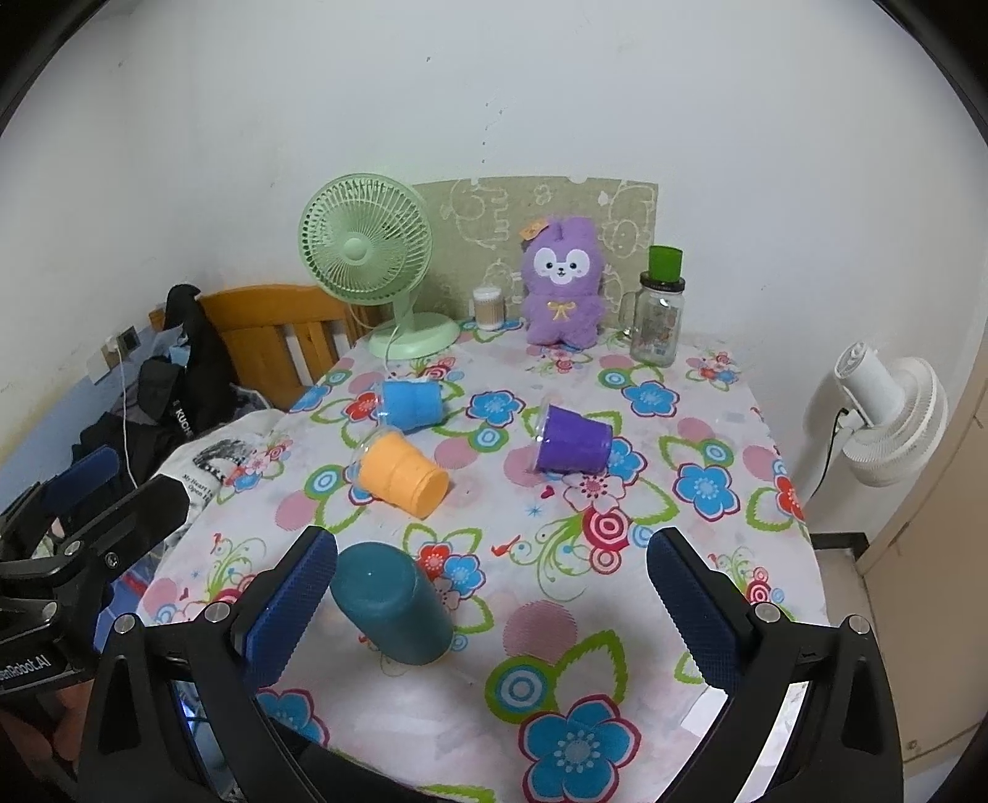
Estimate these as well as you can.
Tap the purple plush on its side nearest the blue cup at (378, 587). Does it scoot right or left as the camera sees it?
Right.
Ranked by vertical place in the image, with rank 1 nearest the top edge, which of the purple plush or the purple cup at (571, 441) has the lower-numbered rank?
The purple plush.
Would someone be mistaken to describe the purple cup at (571, 441) as smaller than the purple plush?
No.
If an editor dragged the two together until they overlapped, respecting occlusion by depth, which of the blue cup at (378, 587) or the purple plush would stay fully visible?
The blue cup.
If you could just squeeze the purple plush through an opening, would the orange cup at (396, 472) make it through that same opening?
Yes.
If I tell a helper to swap the purple plush with the orange cup at (396, 472), in which direction would they carry the purple plush across the image, left or right?
Left.
